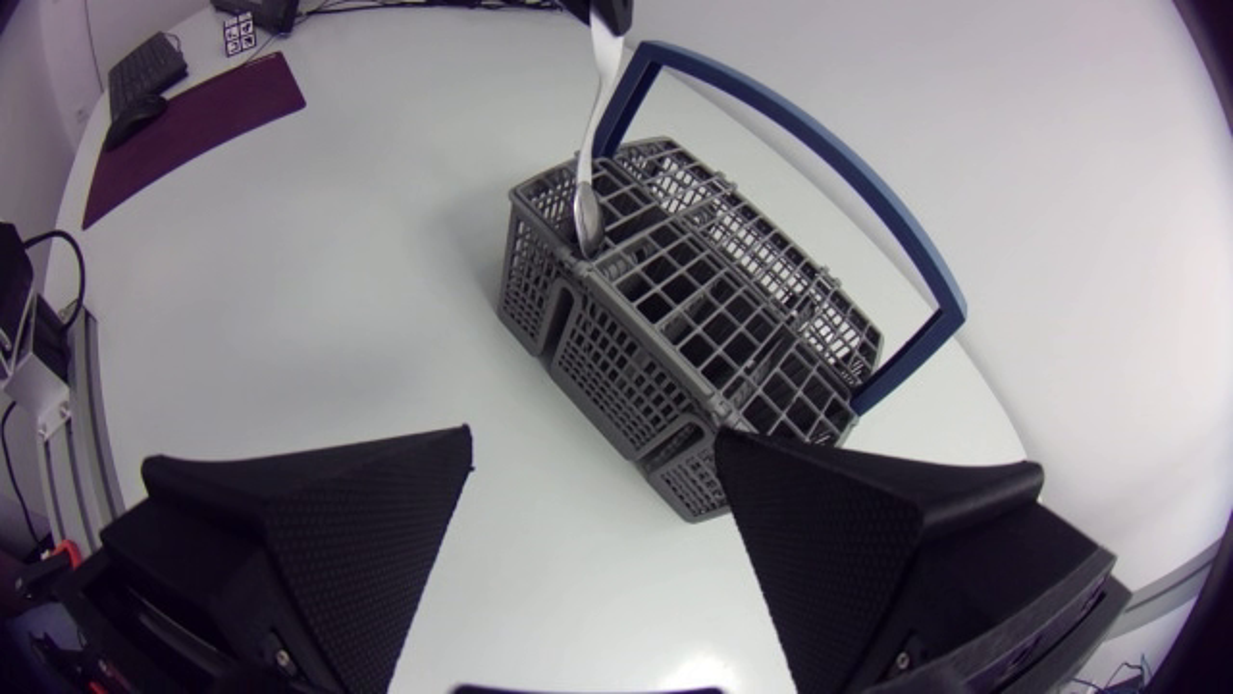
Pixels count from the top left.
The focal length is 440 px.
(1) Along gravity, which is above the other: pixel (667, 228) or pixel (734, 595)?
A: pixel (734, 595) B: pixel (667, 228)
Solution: B
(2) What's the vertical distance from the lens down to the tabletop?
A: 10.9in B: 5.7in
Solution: A
